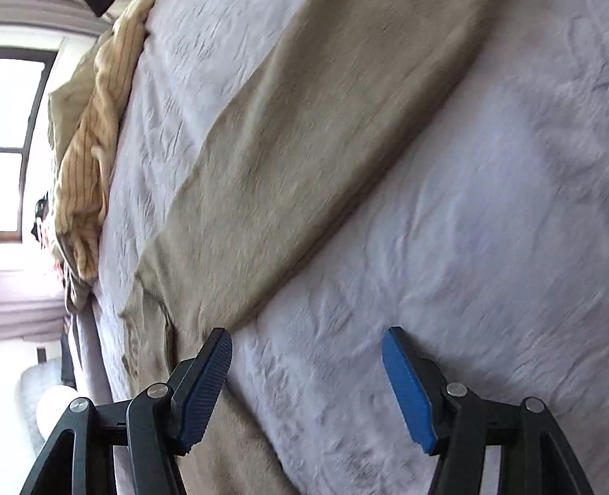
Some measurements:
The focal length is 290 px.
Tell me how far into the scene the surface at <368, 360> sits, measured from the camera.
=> 119 mm
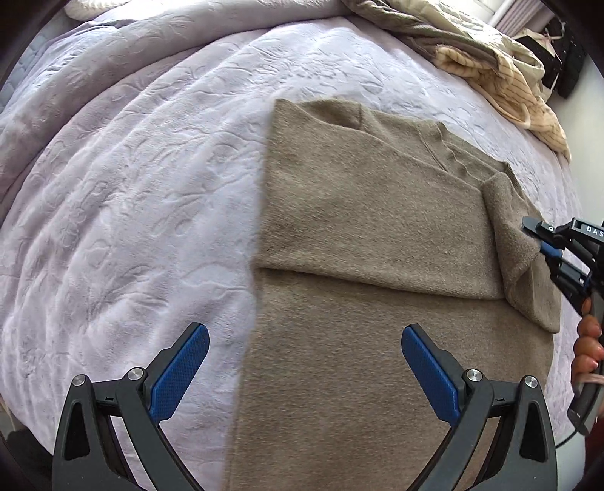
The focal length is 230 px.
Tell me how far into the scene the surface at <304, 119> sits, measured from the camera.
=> 187 mm
